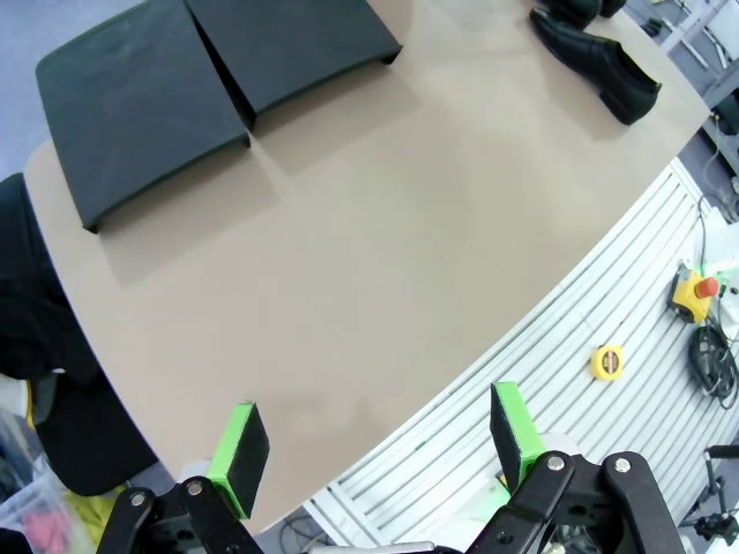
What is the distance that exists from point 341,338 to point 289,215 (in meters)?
0.155

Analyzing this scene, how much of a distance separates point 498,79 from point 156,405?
64.5 centimetres

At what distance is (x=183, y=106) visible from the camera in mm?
407

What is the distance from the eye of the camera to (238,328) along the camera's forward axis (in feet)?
1.443

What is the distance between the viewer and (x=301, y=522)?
1.068m

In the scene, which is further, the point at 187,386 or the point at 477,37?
the point at 477,37

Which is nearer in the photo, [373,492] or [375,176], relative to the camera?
[375,176]

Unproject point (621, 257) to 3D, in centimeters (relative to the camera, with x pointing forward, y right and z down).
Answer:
(69.4, 47.0, -4.9)

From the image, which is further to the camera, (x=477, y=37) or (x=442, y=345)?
(x=477, y=37)

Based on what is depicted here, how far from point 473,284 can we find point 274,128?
316 millimetres

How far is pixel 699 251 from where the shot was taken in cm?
72.7

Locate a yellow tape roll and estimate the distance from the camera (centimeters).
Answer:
(610, 361), 62.0 centimeters

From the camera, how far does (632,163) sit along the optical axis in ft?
1.906

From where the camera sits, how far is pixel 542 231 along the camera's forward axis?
521 mm

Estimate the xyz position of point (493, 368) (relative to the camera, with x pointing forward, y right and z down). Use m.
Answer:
(0.613, 0.185, 0.129)

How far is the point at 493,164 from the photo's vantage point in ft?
1.752

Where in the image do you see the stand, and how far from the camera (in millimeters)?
(139, 104), 394 millimeters

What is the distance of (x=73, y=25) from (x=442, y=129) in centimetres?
230.6

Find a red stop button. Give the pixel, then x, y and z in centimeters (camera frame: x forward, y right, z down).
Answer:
(710, 286), at (59.6, 62.6, 0.5)

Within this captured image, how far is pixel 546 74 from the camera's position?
596 millimetres
